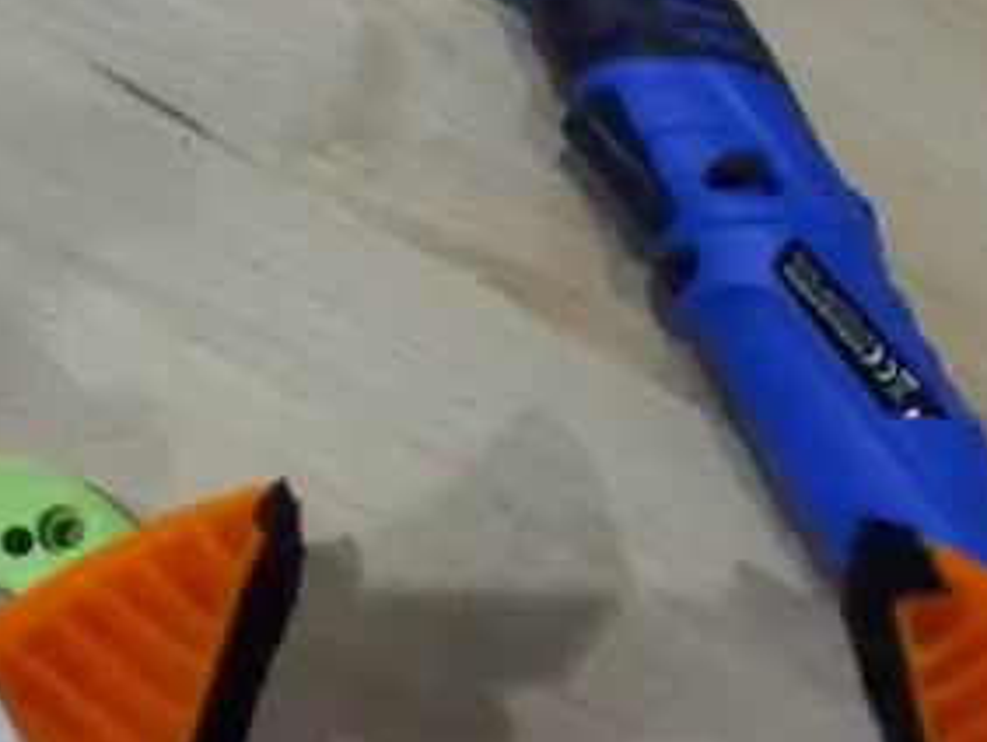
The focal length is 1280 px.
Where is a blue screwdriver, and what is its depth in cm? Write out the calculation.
Position in the image: (736, 229)
Endpoints: (653, 279), (841, 177)
Apparent size = √((841 − 653)² + (279 − 177)²) = 214 px
Physical size ≈ 4.8 cm
Depth = focal length × physical size / apparent size = 1280 × 4.8 / 214 = 28.7 cm
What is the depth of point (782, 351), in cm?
28.2
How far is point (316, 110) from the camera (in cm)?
30.7
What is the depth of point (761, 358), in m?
0.28
